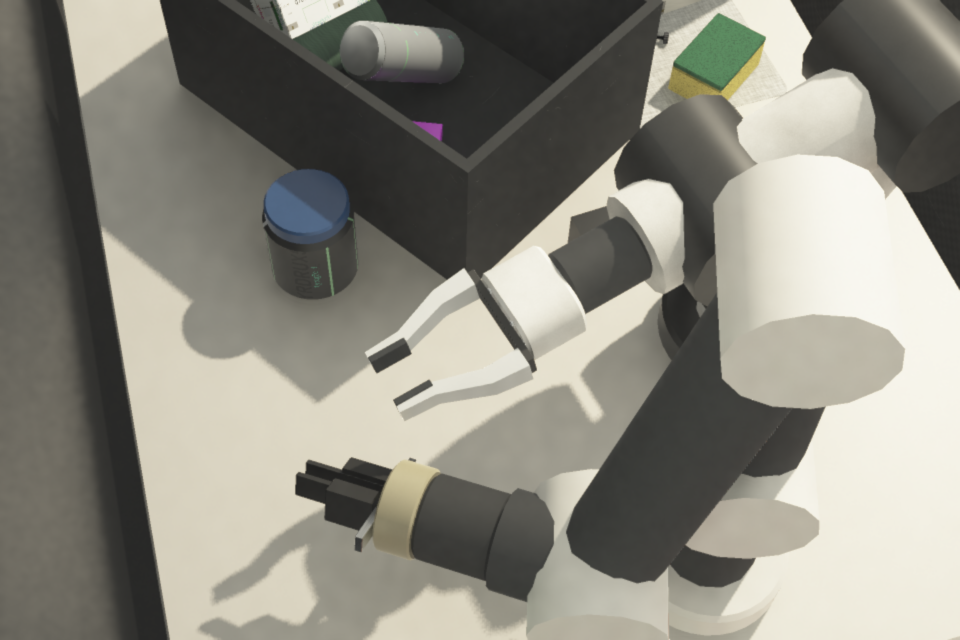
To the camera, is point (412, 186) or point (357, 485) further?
point (412, 186)

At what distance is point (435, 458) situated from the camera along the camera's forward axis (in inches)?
43.40

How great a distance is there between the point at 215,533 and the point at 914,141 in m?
0.61

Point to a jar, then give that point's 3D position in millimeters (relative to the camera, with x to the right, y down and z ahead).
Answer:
(310,234), at (-141, -71, 1106)

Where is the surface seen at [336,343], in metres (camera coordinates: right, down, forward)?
(-0.126, 0.021, 1.162)

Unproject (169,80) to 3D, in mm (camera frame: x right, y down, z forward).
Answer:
(-311, -240, 1327)

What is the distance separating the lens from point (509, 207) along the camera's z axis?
1158 millimetres

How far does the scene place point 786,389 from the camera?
728mm

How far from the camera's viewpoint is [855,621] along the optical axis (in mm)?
1033

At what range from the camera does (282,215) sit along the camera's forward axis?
1114 mm

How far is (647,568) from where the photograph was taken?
859mm

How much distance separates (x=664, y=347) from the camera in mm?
1160

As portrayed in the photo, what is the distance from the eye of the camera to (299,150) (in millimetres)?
1235

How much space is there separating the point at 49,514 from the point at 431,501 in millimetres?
261

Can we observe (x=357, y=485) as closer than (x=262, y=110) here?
Yes

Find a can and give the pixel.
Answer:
[401,53]

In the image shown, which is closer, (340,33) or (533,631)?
(533,631)

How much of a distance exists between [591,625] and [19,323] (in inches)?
16.30

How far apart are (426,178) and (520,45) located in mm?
288
